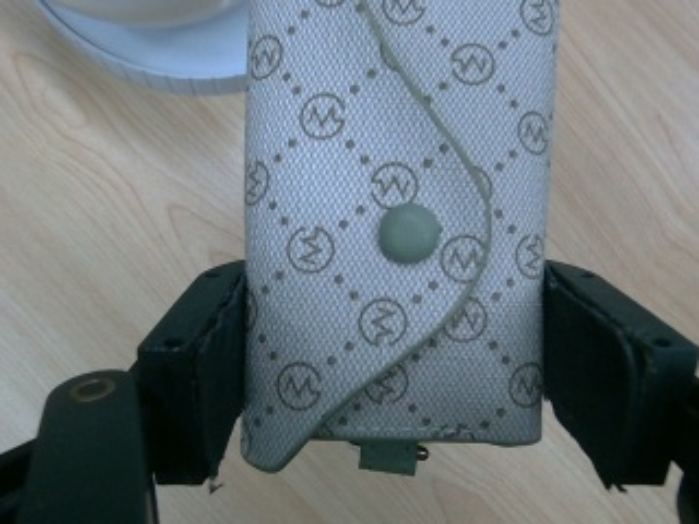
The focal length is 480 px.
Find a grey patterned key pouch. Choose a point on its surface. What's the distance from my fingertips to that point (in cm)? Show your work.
Where the fingertips would meet: pixel (390, 289), depth ≈ 11.2 cm
Grey patterned key pouch: pixel (400, 86), depth ≈ 8.3 cm
Forward = object depth - fingertip depth = 8.3 - 11.2 = -2.9 cm
Right of the fingertips ≈ 0.0 cm
Down from the fingertips ≈ -3.7 cm
Distance = sqrt(forward^2 + right^2 + down^2) = sqrt((-2.9)^2 + 0.0^2 + (-3.7)^2) = 4.7 cm
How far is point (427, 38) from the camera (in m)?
0.083
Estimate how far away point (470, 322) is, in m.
0.085
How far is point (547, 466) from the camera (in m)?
0.228
